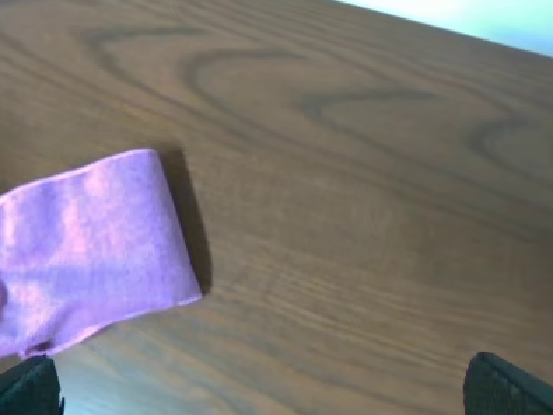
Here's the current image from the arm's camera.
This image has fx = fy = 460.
Check whether the distance from the camera to the spot at x=346, y=211 exceeds 70 cm. Reply YES or NO. Answer: NO
Camera-to-spot at x=298, y=268 range? No need to be exact. Reply in plain English. Answer: In this image, the depth of the spot at x=298, y=268 is roughly 34 cm.
Measure the spot at x=81, y=188 to the spot at x=391, y=216, straight line. No need to be exact. Reply in plain English. Answer: In the real scene, the spot at x=81, y=188 and the spot at x=391, y=216 are separated by 23 cm, point to point.
